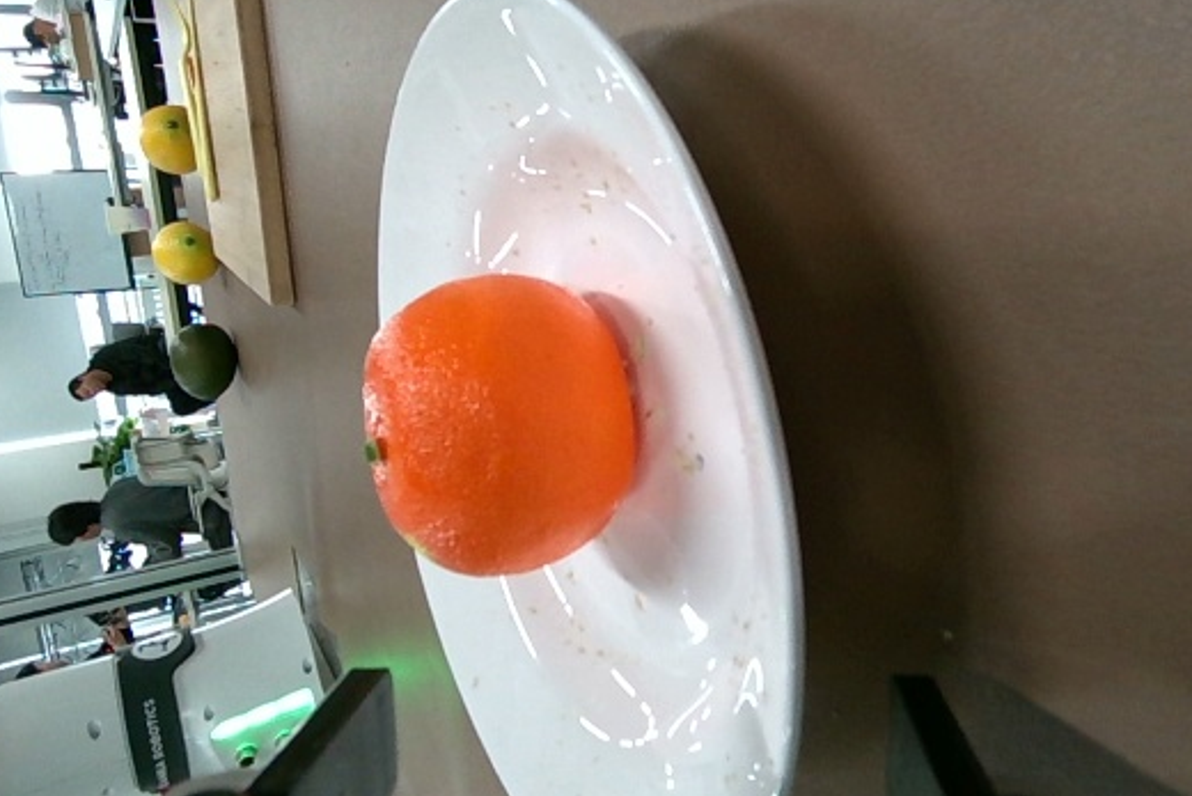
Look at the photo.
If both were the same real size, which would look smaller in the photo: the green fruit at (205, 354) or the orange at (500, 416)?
the green fruit

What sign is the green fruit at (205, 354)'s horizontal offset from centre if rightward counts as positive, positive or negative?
negative

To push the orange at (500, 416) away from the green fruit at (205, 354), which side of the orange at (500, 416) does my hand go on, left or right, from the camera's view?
left

